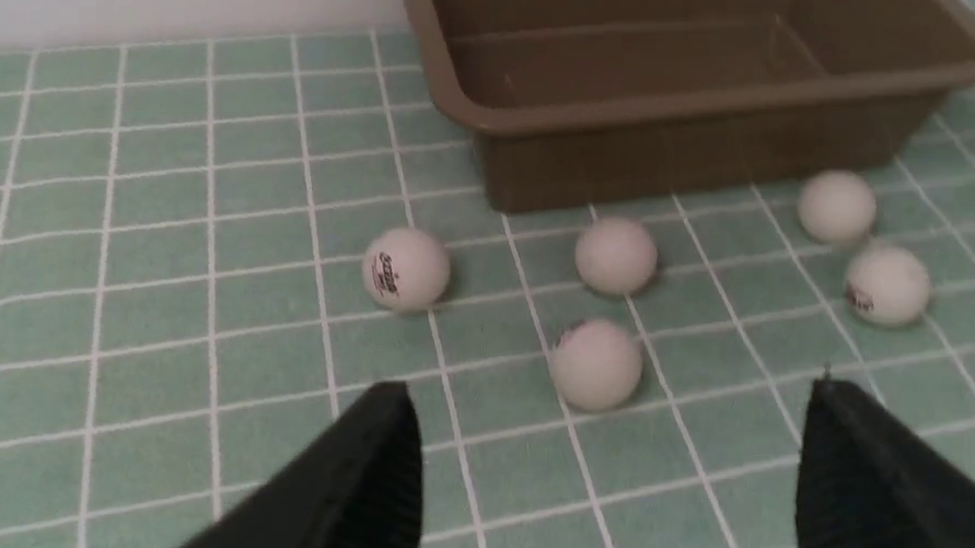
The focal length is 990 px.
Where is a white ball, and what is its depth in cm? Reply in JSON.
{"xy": [404, 259], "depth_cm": 44.0}
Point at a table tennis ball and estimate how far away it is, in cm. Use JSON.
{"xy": [593, 363], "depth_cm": 41.0}
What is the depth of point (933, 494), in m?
0.088
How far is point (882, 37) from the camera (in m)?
0.595
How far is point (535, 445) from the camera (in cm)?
41.8
